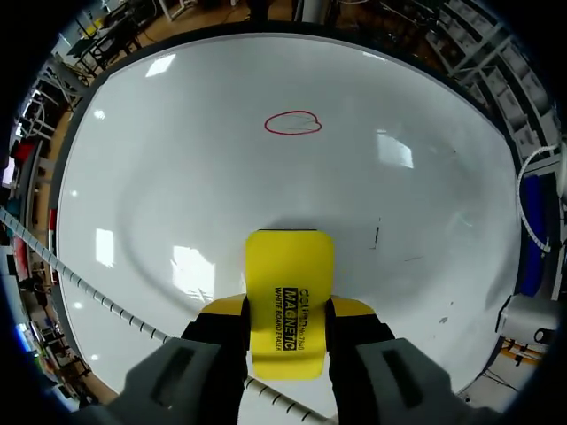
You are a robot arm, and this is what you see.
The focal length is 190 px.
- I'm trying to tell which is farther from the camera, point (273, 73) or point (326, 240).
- Point (273, 73).
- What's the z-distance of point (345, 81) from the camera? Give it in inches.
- 6 inches.
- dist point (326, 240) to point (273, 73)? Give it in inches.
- 6 inches.
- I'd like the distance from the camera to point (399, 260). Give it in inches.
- 5 inches.
